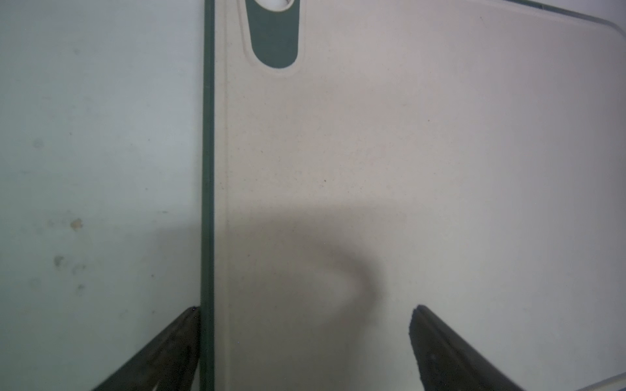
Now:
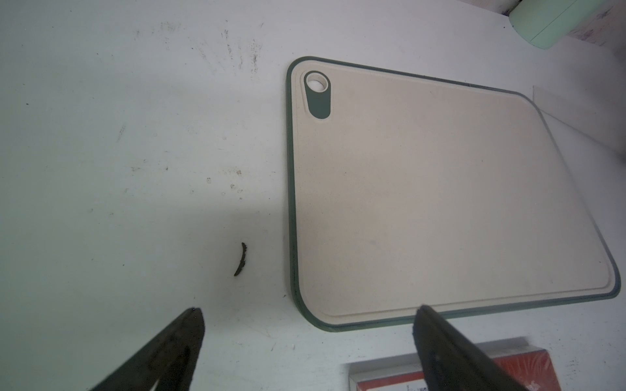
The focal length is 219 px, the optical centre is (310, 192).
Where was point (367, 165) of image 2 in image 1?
[369, 165]
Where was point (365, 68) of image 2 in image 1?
out of view
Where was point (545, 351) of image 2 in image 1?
out of view
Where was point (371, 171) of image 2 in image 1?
[377, 177]
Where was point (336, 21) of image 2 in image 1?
out of view
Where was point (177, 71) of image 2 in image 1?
out of view
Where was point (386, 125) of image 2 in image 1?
[405, 81]
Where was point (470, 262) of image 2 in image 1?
[540, 334]
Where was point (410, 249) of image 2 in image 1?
hidden
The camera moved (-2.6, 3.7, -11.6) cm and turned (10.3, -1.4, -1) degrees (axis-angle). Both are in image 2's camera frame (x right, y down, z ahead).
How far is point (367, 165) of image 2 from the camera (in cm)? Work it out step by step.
Match in image 1: (369, 165)
Lens distortion: small
With the camera's turn undone = (369, 165) rotated by (-10.3, 1.4, 1) degrees = (375, 206)
Parallax in y = 206 - 165 = 41 px
Pixels from centre = 206 - 192 = 14 px
Depth = (focal length · move down - pixels from centre · move ahead) / parallax = (219 · 3.7 - 14 · (-11.6)) / 41 = (810.3 - (-162.4)) / 41 = 972.7 / 41 = 23.7 cm
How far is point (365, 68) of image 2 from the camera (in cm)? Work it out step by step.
Match in image 1: out of view, so can't triangulate
Depth ≈ 29.3 cm
